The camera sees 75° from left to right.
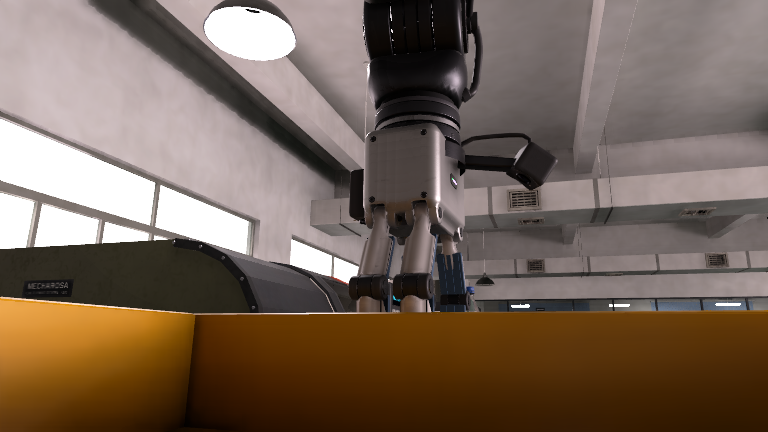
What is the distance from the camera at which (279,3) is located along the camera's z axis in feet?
17.250

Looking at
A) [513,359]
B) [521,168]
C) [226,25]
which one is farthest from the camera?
[226,25]

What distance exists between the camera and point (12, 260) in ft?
7.944

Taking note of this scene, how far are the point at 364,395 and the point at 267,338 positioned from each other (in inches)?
2.48

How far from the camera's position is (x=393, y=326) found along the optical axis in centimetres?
25.3

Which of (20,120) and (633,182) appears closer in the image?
(20,120)

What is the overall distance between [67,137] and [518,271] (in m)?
11.714

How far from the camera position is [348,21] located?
5.538 metres

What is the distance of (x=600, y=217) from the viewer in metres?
8.211

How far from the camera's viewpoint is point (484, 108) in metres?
7.546

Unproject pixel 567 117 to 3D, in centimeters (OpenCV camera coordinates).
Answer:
(284.8, -152.9, 780.9)

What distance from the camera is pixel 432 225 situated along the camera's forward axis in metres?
0.337

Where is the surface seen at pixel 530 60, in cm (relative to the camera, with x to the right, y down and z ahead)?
(182.1, -193.3, 625.3)

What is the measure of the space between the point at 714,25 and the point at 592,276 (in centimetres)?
1024.4

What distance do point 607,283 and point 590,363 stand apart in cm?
1576.9

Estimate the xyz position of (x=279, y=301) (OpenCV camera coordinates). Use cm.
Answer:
(-45.0, 36.8, 216.4)

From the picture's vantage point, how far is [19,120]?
4.114 metres

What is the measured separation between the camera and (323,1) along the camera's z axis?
17.119 feet

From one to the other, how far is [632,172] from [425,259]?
9362mm

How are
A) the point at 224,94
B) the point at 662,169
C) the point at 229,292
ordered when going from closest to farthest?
the point at 229,292
the point at 224,94
the point at 662,169

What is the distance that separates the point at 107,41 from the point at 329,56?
2.425 metres

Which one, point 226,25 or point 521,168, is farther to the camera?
point 226,25

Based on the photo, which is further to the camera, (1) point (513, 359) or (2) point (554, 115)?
(2) point (554, 115)
